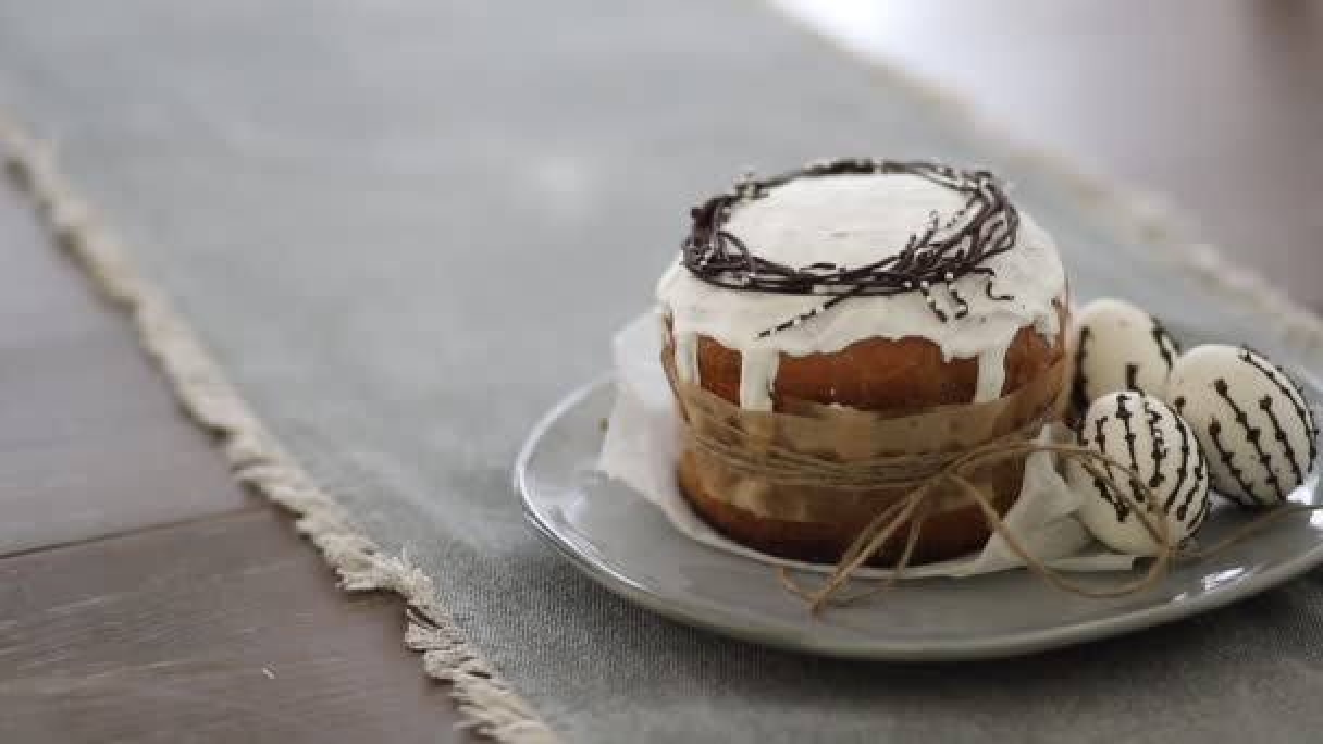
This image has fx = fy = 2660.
- From this photo, how wide is the decorated easter egg at pixel <1141, 460>? Use a full sentence.
- The breadth of the decorated easter egg at pixel <1141, 460> is about 1.7 inches.
- check: width of the striped egg at pixel <1245, 423> < 3 inches? (Y/N)
- Y.
- Which has the bigger maximum extent, the striped egg at pixel <1245, 423> or the paper wrapper around cake? Use a full sentence.
- Physically, out of the paper wrapper around cake and the striped egg at pixel <1245, 423>, the larger is the paper wrapper around cake.
- Checking: how far is the decorated easter egg at pixel <1141, 460> from my camera right now? Use a full sentence.
- The camera's distance to the decorated easter egg at pixel <1141, 460> comes out to 33.8 inches.
- What's your best estimate of how long the white icing glaze at pixel <867, 240> is? Use a full sentence.
- The object referred to as the white icing glaze at pixel <867, 240> is roughly 5.2 inches long.
- What's the range from the camera to the striped egg at pixel <1245, 423>? Use a full sentence.
- The z-distance from the camera to the striped egg at pixel <1245, 423> is 34.6 inches.
